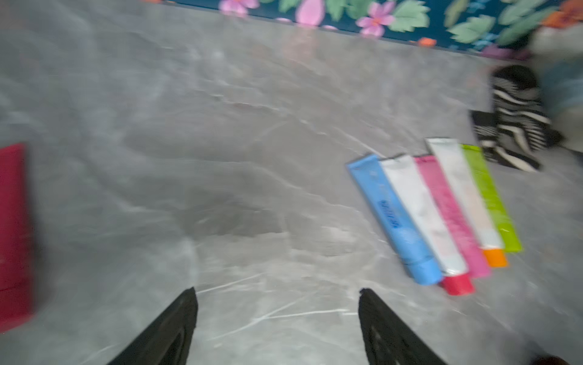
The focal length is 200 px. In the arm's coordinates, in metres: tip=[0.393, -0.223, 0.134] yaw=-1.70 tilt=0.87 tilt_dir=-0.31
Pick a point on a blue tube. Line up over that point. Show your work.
Blue tube: pixel (417, 259)
Going straight down, the gripper lands at: (258, 284)
Offset right in the image ≈ 0.169 m
Offset up in the image ≈ 0.021 m
Image right, in the arm's axes = (cos(yaw), sin(yaw)) = (cos(-1.70), sin(-1.70)) = (-0.129, -0.992)
Image up, in the arm's axes = (-sin(yaw), cos(yaw)) = (0.992, -0.129)
Move = offset right × image right + offset up × image up = 0.169 × (-0.129, -0.992) + 0.021 × (0.992, -0.129) = (-0.001, -0.170) m
New position = tip + move = (0.393, -0.223) + (-0.001, -0.170) = (0.392, -0.393) m
Length of the move = √((-0.001)² + (-0.170)²) = 0.170 m
Already lined up (within 0.02 m)? 0.170 ≥ 0.02, so no
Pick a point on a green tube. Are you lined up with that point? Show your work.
Green tube: pixel (472, 151)
Going straight down, the gripper lands at: (258, 284)
Offset right in the image ≈ 0.319 m
Offset up in the image ≈ 0.168 m
Image right, in the arm's axes = (cos(yaw), sin(yaw)) = (cos(-1.70), sin(-1.70)) = (-0.129, -0.992)
Image up, in the arm's axes = (-sin(yaw), cos(yaw)) = (0.992, -0.129)
Move = offset right × image right + offset up × image up = 0.319 × (-0.129, -0.992) + 0.168 × (0.992, -0.129) = (0.126, -0.338) m
New position = tip + move = (0.393, -0.223) + (0.126, -0.338) = (0.519, -0.561) m
Length of the move = √(0.126² + (-0.338)²) = 0.361 m
Lined up (within 0.02 m)? 0.361 ≥ 0.02, so no
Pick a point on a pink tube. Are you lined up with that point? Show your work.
Pink tube: pixel (428, 165)
Going straight down, the gripper lands at: (258, 284)
Offset right in the image ≈ 0.227 m
Offset up in the image ≈ 0.136 m
Image right, in the arm's axes = (cos(yaw), sin(yaw)) = (cos(-1.70), sin(-1.70)) = (-0.129, -0.992)
Image up, in the arm's axes = (-sin(yaw), cos(yaw)) = (0.992, -0.129)
Move = offset right × image right + offset up × image up = 0.227 × (-0.129, -0.992) + 0.136 × (0.992, -0.129) = (0.106, -0.243) m
New position = tip + move = (0.393, -0.223) + (0.106, -0.243) = (0.499, -0.466) m
Length of the move = √(0.106² + (-0.243)²) = 0.265 m
Lined up (within 0.02 m)? 0.265 ≥ 0.02, so no
